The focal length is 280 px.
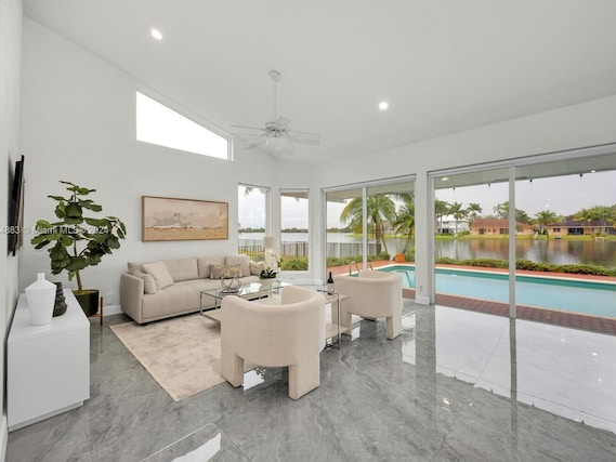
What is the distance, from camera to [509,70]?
316 centimetres

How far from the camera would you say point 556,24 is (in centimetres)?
255

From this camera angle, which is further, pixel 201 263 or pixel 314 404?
pixel 201 263

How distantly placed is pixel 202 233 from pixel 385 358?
13.7 feet

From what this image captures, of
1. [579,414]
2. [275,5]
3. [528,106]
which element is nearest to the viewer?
[579,414]

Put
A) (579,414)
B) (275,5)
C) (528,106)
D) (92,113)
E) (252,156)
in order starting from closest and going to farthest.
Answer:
(579,414), (275,5), (528,106), (92,113), (252,156)

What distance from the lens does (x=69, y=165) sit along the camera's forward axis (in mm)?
4225

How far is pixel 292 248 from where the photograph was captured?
283 inches

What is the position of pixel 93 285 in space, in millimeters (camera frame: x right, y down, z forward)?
(-3252, 825, 4408)

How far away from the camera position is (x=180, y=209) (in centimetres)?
531

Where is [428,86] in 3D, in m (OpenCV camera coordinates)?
(1.59, -1.91, 3.65)

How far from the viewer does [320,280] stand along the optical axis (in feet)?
22.8

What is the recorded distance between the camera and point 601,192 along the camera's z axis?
3.58 m

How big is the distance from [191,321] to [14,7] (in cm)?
374

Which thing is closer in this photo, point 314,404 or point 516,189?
point 314,404

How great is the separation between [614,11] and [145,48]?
5.30 metres

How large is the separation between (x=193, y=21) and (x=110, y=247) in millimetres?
3000

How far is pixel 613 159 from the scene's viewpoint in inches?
137

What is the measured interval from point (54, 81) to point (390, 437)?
5.82 m

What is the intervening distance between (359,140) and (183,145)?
340cm

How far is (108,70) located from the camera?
457 centimetres

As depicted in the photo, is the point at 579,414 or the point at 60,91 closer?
the point at 579,414

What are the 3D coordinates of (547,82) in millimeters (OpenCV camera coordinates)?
(2848, -1762, 3240)
